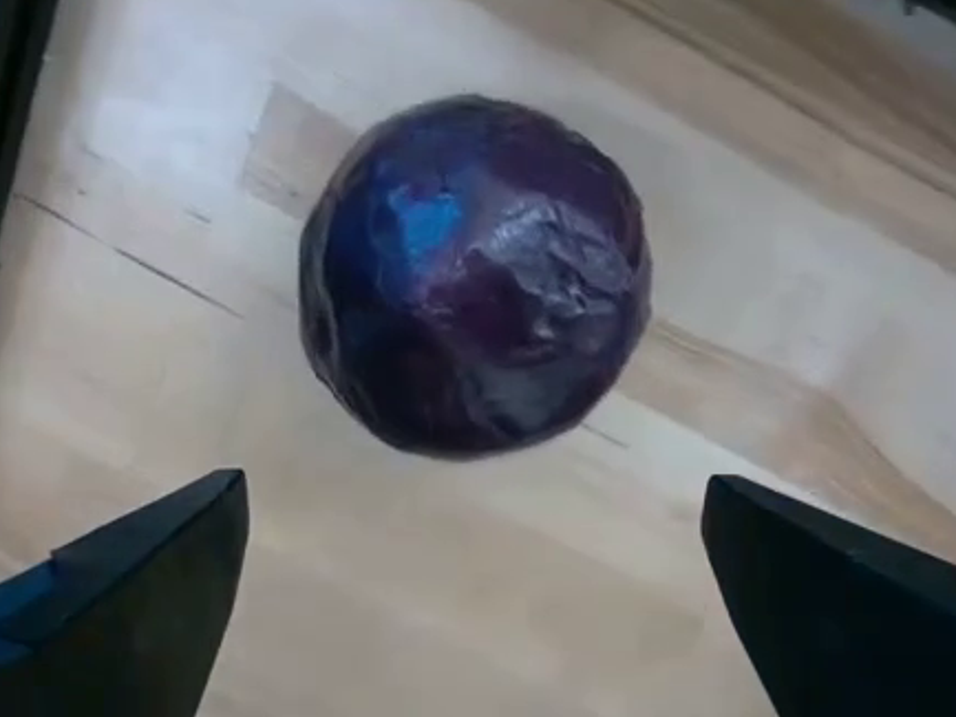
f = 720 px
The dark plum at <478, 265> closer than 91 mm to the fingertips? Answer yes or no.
yes
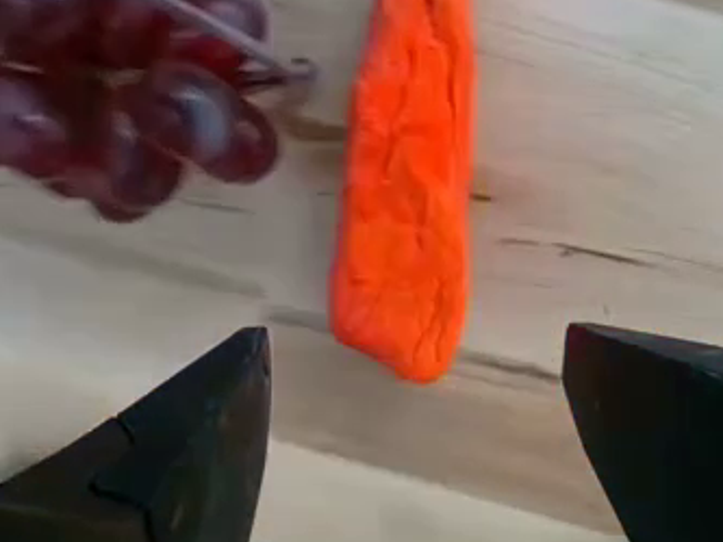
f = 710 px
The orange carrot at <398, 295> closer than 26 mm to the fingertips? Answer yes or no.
no
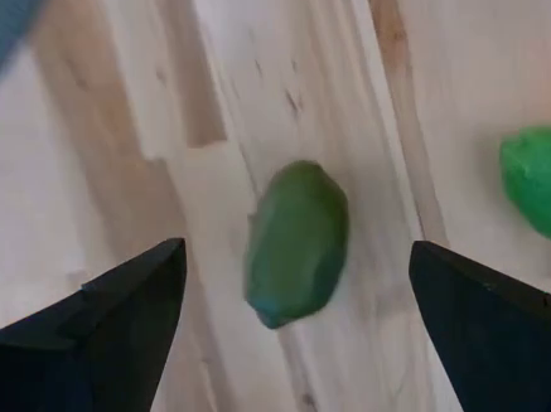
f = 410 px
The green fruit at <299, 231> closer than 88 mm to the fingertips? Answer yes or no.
yes
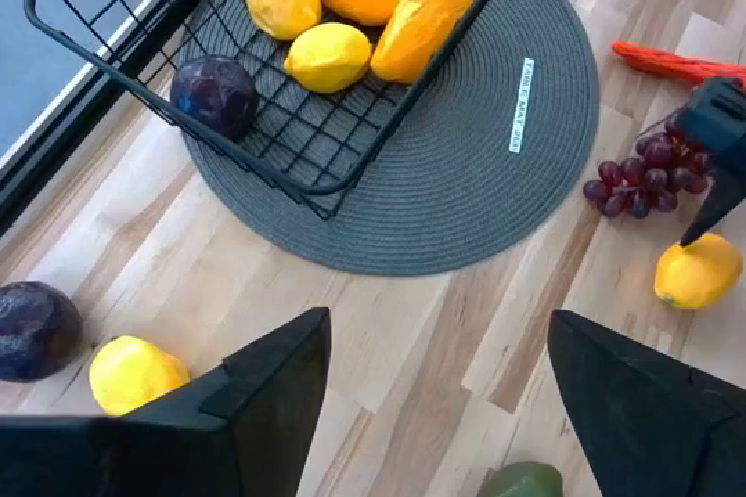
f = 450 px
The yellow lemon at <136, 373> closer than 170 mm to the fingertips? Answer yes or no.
no
